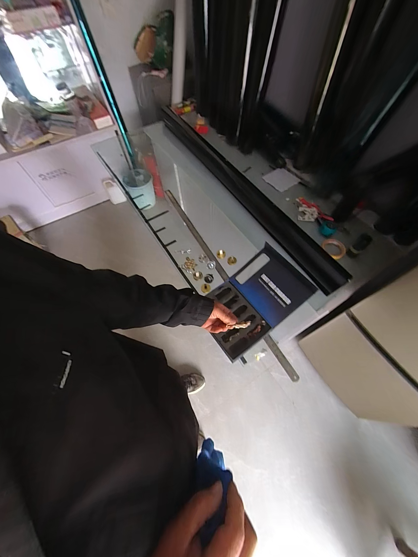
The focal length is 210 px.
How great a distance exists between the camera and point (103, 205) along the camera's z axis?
2.143 meters

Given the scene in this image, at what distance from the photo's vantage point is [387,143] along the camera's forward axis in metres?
0.782

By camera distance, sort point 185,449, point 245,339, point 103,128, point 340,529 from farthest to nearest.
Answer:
point 103,128 > point 340,529 > point 245,339 > point 185,449

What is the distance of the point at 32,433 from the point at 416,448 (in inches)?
69.27

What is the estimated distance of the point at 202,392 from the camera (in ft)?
4.367

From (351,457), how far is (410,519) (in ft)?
1.076

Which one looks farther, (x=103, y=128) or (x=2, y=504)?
(x=103, y=128)

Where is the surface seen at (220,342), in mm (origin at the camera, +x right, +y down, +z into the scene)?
(39, 221, 721)

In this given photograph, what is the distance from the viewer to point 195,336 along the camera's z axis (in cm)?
149.0

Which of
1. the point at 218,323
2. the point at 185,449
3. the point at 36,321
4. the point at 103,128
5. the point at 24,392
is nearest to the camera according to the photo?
the point at 24,392

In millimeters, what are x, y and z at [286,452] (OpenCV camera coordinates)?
(425, 959, 1156)

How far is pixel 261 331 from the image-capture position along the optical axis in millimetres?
736

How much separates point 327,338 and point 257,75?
1.439m

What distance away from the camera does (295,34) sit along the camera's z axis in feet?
2.768

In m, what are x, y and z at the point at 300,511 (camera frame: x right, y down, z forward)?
(0.474, 1.206, 1.085)

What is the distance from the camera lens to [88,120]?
5.434ft

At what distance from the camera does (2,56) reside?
1297mm

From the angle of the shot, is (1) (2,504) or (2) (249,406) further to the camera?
(2) (249,406)

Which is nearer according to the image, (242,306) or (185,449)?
(185,449)

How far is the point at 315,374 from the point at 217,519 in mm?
1318

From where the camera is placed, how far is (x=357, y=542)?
0.979 m

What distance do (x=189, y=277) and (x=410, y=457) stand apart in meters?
1.524

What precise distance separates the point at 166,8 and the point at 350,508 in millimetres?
2930
